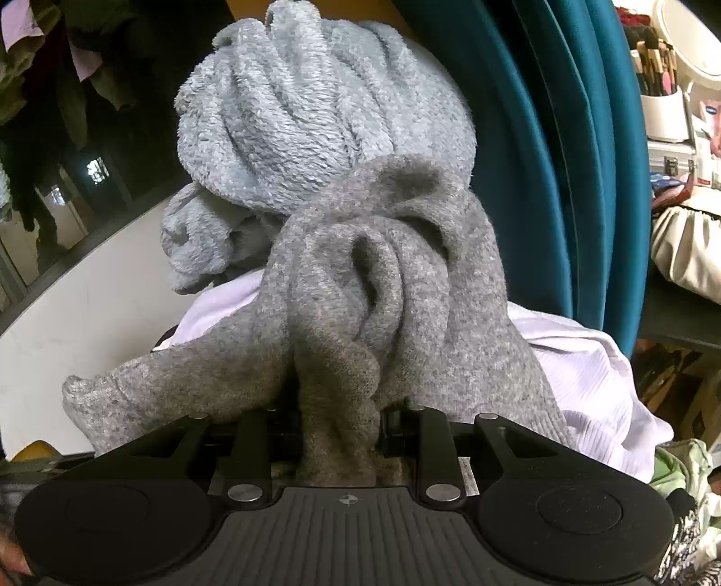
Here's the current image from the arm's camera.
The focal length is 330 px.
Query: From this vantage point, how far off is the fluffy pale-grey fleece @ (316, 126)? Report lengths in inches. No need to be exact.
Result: about 6 inches
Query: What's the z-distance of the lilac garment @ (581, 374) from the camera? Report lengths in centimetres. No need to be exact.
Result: about 21 centimetres
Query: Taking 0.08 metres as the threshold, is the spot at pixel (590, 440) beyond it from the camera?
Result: yes
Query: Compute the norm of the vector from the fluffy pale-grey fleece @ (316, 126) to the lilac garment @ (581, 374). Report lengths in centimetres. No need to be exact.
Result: about 24 centimetres
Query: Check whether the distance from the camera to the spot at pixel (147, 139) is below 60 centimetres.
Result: no
